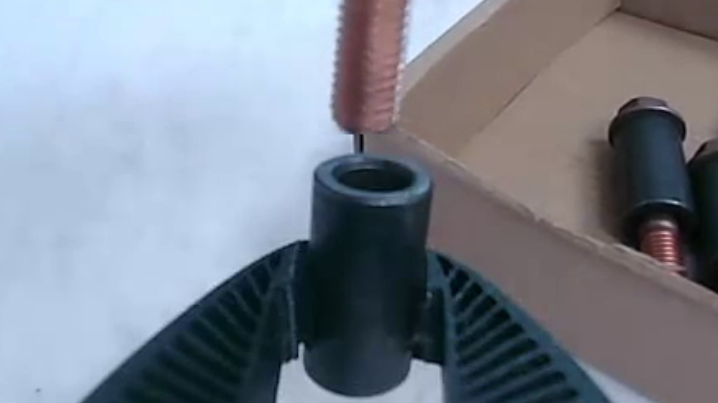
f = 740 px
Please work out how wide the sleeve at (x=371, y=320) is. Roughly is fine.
Around 0.02 m
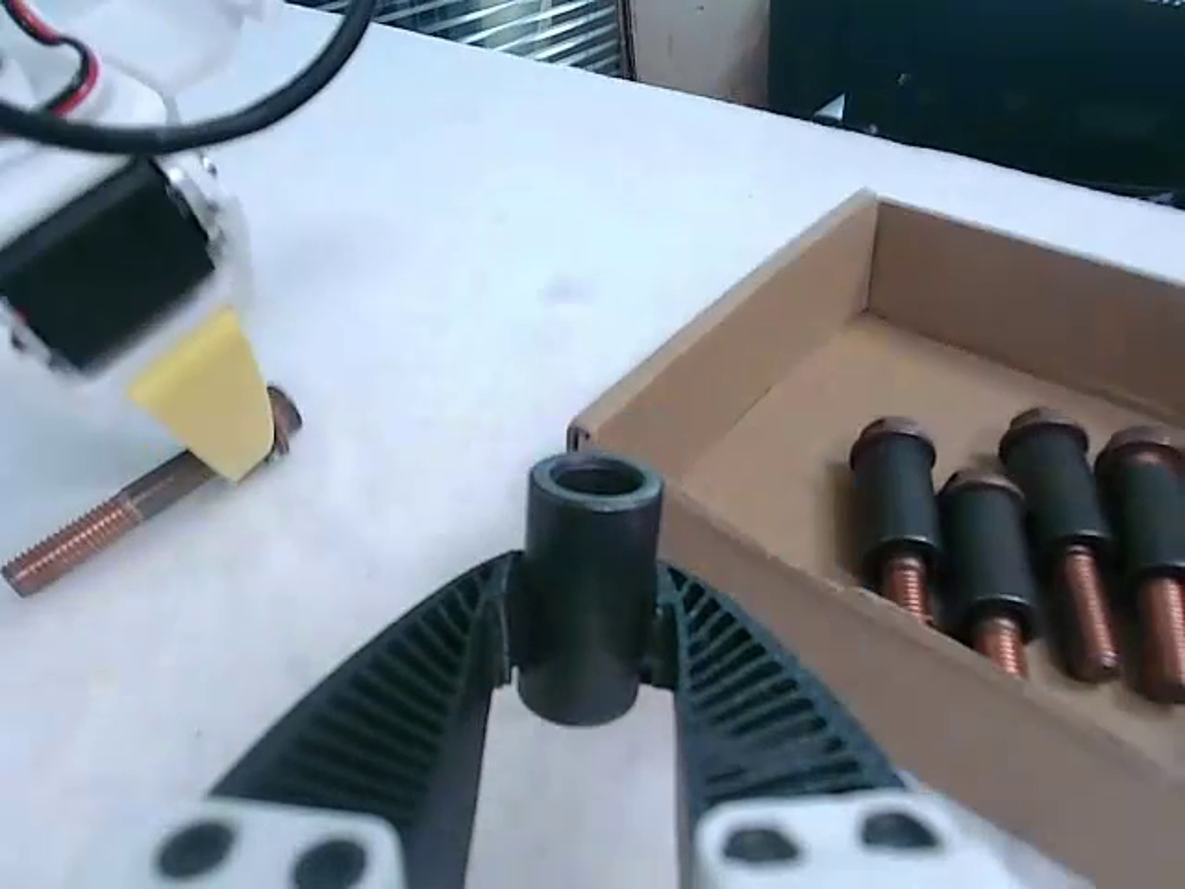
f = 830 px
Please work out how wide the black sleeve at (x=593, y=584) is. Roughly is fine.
Around 0.02 m
